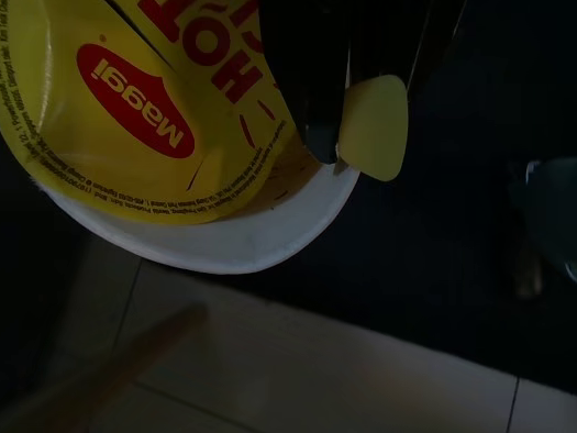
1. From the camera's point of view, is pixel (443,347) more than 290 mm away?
Yes
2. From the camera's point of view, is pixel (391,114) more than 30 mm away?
Yes
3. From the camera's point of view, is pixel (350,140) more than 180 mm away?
No
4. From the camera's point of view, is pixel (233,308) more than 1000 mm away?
No
